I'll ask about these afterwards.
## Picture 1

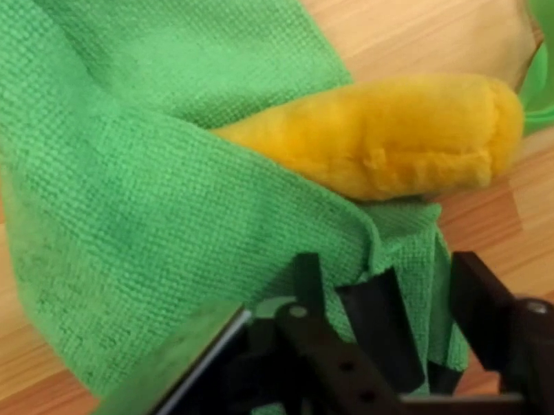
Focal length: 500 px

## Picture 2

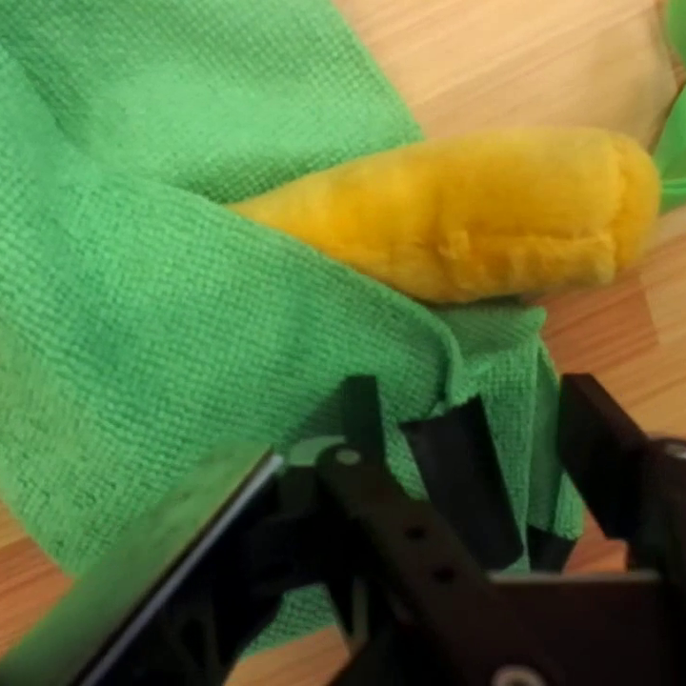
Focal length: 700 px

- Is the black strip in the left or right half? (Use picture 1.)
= right
